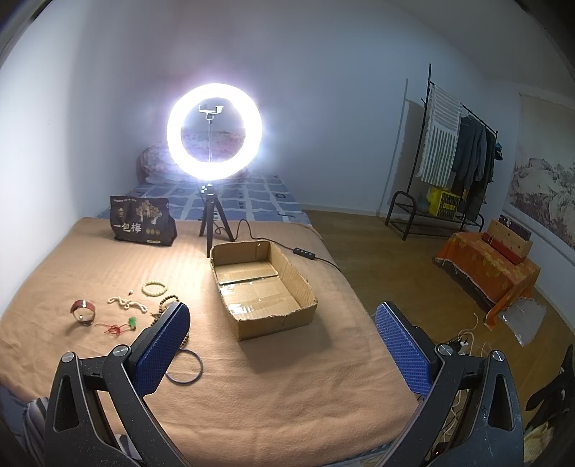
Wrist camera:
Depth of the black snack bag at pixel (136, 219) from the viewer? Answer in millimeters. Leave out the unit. 578
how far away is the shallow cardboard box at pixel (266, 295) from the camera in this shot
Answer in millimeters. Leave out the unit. 488
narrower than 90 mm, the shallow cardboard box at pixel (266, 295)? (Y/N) N
